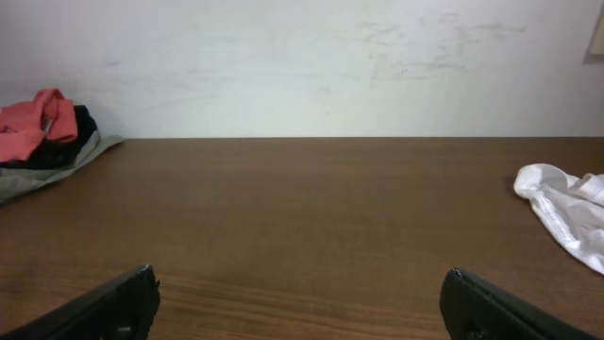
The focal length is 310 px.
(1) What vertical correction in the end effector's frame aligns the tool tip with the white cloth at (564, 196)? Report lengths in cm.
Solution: Down 11.0 cm.
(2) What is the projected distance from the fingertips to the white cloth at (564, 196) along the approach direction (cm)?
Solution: About 24.7 cm.
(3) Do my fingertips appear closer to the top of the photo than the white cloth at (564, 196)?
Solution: No.
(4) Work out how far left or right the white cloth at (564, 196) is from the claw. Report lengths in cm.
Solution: Right 31.6 cm.
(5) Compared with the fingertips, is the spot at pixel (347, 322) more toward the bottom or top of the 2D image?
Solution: Bottom.
